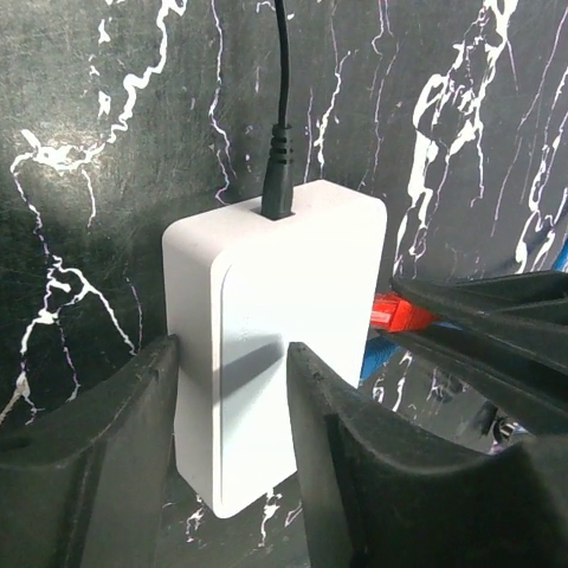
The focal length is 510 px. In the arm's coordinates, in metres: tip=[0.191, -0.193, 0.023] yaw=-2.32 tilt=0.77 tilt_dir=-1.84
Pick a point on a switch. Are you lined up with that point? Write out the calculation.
Switch: pixel (272, 297)
Spot straight below the gripper: (230, 349)
Offset right in the image ≈ 0.007 m
Offset up in the image ≈ 0.020 m
Image right, in the arm's axes = (cos(yaw), sin(yaw)) = (cos(-2.32), sin(-2.32)) = (-0.681, -0.732)
Image up, in the arm's axes = (-sin(yaw), cos(yaw)) = (0.732, -0.681)
Move = offset right · image right + offset up · image up = 0.007 · (-0.681, -0.732) + 0.020 · (0.732, -0.681) = (0.010, -0.019) m
Target = tip + move = (0.191, -0.193) + (0.010, -0.019) = (0.201, -0.212) m
Length of the move = √(0.010² + (-0.019)²) = 0.021 m
Lined up (within 0.02 m)? 0.021 ≥ 0.02, so no
